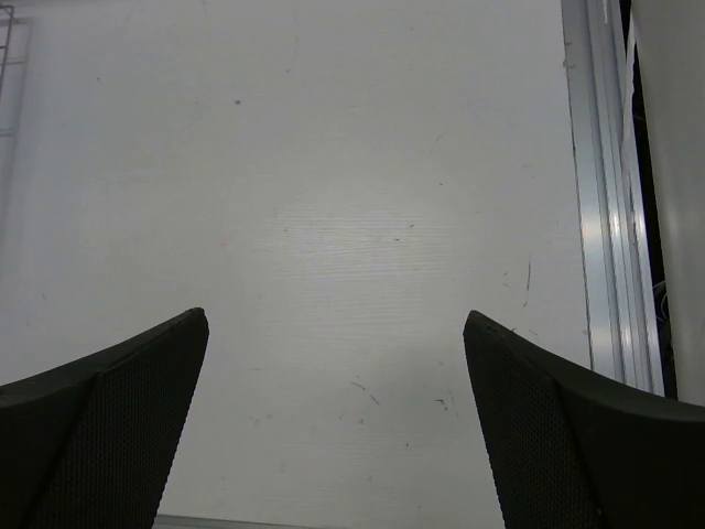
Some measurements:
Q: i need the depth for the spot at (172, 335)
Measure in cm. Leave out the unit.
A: 12.0
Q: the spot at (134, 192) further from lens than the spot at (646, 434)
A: yes
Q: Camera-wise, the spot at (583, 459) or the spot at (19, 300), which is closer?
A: spot at (583, 459)
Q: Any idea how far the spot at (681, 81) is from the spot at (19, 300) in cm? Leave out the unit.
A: 78.0
